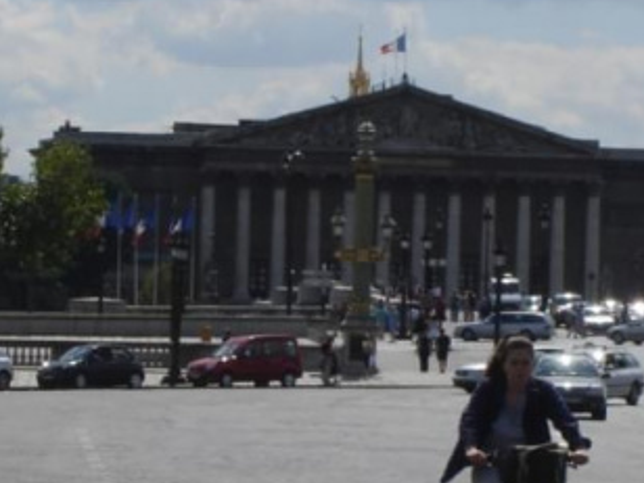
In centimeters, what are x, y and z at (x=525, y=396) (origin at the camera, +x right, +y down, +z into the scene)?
(113, 85, 1465)

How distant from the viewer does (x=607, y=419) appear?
178 ft

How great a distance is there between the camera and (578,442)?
14669mm

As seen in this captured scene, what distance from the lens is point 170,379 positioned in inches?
2991

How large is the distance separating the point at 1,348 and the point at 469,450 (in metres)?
65.9

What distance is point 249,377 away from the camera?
247 ft

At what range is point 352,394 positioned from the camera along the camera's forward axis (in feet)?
224

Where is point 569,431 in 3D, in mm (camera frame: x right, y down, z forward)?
(1361, 1046, 14569)

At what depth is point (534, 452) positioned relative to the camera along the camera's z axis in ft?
47.0

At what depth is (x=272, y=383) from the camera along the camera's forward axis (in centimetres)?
7667

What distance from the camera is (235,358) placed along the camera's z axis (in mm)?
75017

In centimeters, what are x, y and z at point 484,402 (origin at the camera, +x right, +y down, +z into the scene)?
(90, 89, 1469)

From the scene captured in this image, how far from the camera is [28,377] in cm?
7923
